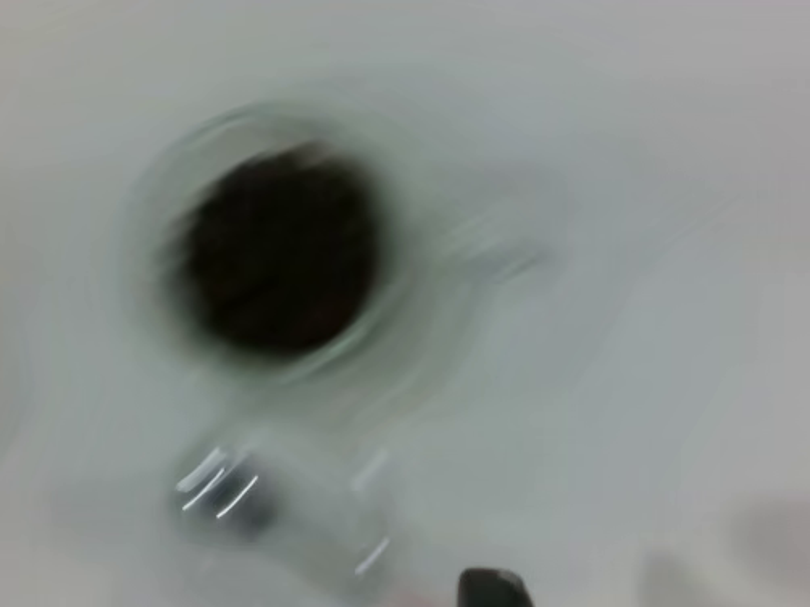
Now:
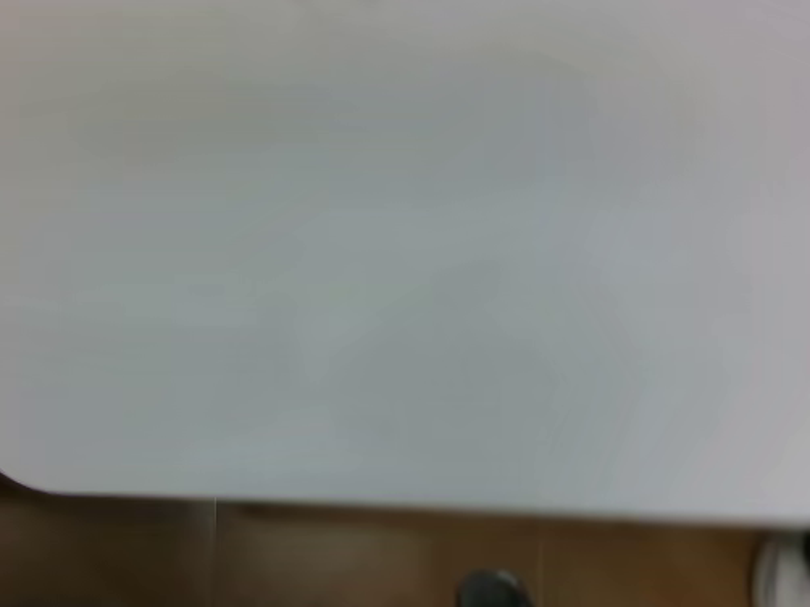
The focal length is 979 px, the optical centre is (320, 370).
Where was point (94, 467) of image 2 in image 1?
out of view
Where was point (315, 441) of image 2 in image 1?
out of view
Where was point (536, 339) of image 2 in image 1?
out of view
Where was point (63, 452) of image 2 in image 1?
out of view
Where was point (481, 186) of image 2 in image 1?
out of view
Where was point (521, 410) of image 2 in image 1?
out of view
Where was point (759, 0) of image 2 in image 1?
out of view
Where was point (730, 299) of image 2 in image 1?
out of view
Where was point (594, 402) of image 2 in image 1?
out of view
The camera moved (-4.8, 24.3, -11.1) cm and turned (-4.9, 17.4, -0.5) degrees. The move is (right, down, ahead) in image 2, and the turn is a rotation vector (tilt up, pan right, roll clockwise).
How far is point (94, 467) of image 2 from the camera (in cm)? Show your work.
In image 1: out of view, so can't triangulate
Depth by eye: about 41.4 cm
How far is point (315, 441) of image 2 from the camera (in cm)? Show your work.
In image 1: out of view, so can't triangulate
Depth by eye: about 41.4 cm
